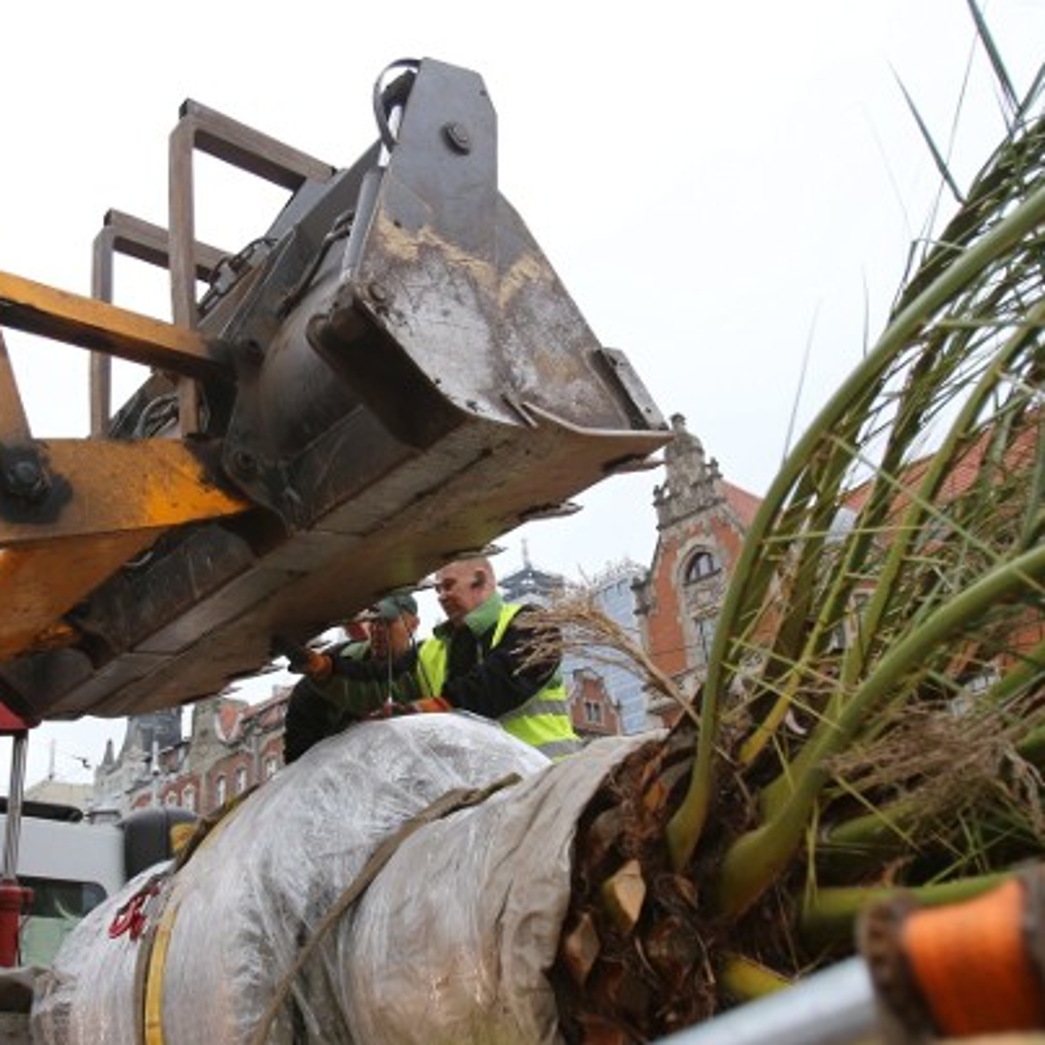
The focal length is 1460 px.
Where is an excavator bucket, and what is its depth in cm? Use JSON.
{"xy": [361, 413], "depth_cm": 359.4}
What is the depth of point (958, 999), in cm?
138.3
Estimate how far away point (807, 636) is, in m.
2.895
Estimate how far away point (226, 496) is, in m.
3.930
